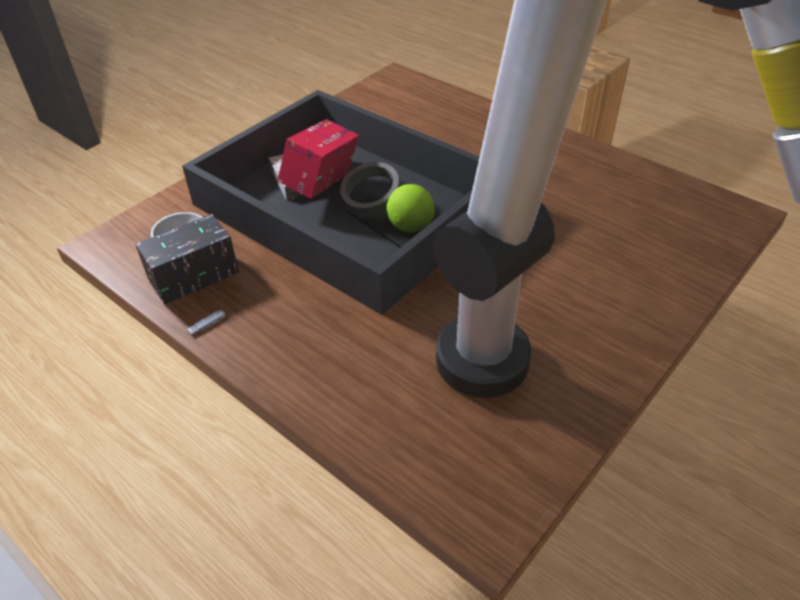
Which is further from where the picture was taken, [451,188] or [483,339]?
[451,188]

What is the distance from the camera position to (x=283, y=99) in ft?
9.987

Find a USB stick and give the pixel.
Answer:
[206,322]

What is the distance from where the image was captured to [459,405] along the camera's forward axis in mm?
844

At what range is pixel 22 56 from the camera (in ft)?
8.781

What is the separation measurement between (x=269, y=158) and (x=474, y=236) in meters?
0.590

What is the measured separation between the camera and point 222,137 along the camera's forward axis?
2834 mm

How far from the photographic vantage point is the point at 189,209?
1129 millimetres

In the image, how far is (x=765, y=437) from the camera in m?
1.779

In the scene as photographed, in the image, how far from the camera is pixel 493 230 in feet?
2.275

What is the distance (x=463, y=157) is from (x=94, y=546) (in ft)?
4.018

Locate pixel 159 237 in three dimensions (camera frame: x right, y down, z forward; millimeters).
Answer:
(-331, -86, 973)

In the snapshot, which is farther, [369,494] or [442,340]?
[442,340]

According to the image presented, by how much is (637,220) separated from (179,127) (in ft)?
7.498

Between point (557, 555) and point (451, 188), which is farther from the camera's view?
point (557, 555)

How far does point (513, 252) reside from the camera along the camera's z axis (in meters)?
0.707

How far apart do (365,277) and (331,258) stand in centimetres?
6.1

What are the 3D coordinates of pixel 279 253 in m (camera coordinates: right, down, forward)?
(-0.178, -0.069, 1.041)
